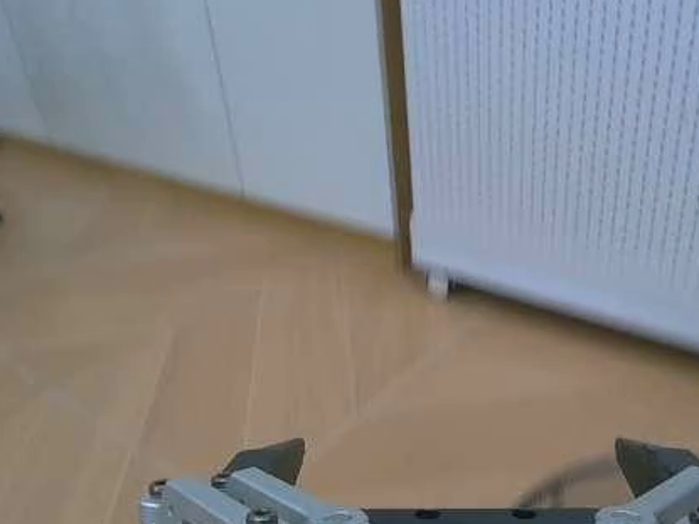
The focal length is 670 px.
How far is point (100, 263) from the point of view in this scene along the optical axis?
137.5 centimetres

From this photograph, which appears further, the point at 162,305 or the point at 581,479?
the point at 162,305

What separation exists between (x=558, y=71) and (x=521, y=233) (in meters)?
0.235

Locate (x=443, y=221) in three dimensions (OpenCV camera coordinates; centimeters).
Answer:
(14.8, -6.3, 102.2)

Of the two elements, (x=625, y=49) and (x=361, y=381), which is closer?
(x=625, y=49)

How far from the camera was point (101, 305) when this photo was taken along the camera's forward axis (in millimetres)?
1216

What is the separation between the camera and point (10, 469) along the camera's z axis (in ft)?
2.815

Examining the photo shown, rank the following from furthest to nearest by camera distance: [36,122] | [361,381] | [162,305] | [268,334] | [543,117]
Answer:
[36,122], [162,305], [268,334], [361,381], [543,117]

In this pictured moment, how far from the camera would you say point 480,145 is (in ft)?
3.012

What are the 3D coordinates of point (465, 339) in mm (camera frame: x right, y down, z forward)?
(178, 118, 990)

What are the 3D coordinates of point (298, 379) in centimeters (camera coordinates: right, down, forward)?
(-7.0, 16.9, 95.1)

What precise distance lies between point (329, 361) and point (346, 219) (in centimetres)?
33.0

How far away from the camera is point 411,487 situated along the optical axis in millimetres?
741

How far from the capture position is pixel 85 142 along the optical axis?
1781 millimetres

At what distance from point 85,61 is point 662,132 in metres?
1.337

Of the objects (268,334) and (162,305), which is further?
(162,305)

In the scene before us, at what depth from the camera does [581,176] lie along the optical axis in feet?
2.724

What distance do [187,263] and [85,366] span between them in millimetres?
334

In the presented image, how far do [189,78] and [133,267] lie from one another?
0.388m

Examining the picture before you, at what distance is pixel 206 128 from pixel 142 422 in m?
0.688

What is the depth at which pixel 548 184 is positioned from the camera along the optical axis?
0.869 metres

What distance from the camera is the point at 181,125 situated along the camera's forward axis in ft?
4.777

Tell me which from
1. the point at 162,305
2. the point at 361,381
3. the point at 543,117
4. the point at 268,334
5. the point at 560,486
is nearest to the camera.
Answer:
the point at 560,486
